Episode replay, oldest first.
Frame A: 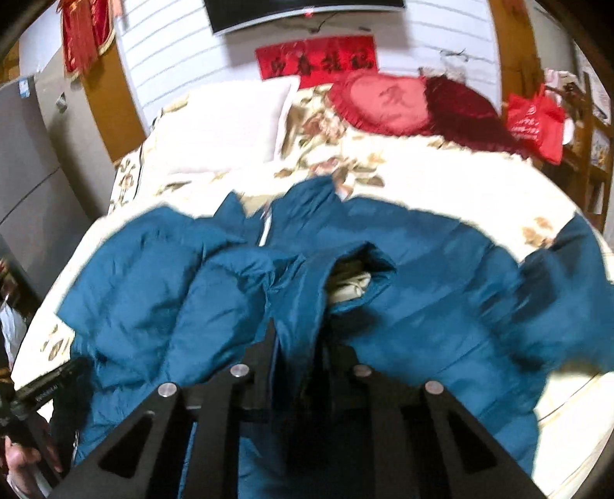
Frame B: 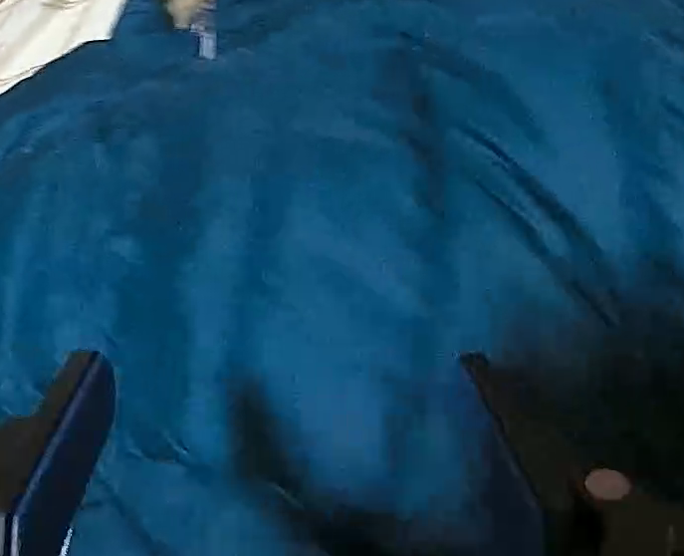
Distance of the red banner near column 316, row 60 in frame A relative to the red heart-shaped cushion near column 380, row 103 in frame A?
32.1 centimetres.

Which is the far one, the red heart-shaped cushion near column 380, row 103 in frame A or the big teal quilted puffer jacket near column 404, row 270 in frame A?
The red heart-shaped cushion.

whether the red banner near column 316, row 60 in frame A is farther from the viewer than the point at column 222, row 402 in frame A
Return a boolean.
True

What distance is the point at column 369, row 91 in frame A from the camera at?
74.1 centimetres.

